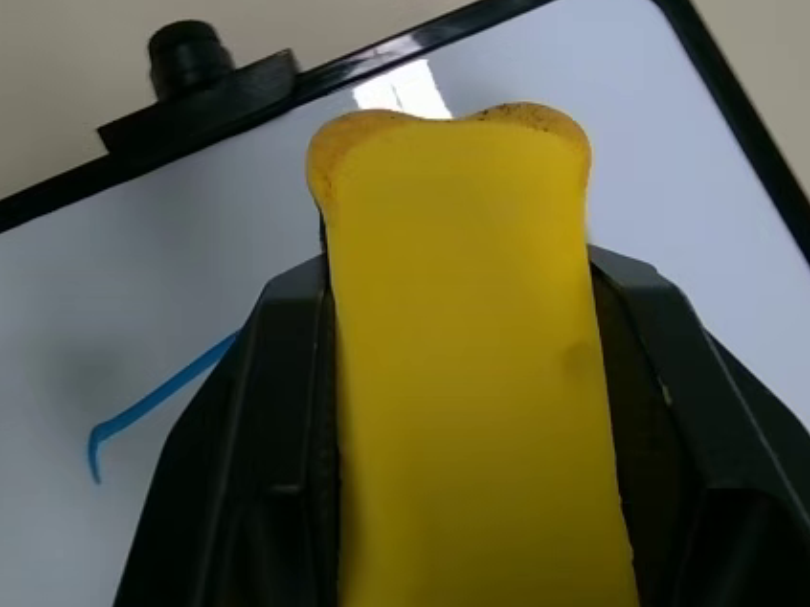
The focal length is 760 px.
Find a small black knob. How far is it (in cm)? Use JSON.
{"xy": [190, 60], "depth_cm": 12.6}
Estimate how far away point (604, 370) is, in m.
0.084
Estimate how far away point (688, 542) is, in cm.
6.5
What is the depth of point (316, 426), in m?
0.068
